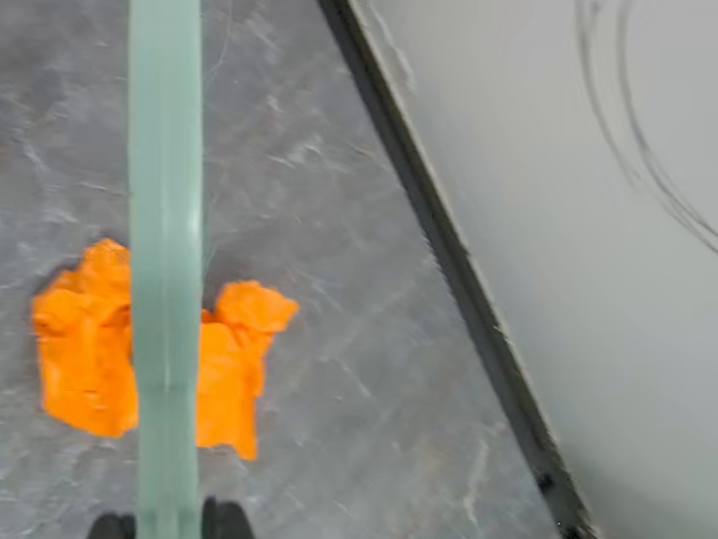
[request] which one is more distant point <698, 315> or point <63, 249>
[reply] point <698, 315>
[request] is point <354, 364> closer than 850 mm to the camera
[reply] yes
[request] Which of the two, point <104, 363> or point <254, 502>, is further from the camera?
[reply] point <254, 502>
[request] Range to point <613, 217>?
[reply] 390 mm
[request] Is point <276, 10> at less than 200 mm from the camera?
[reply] no
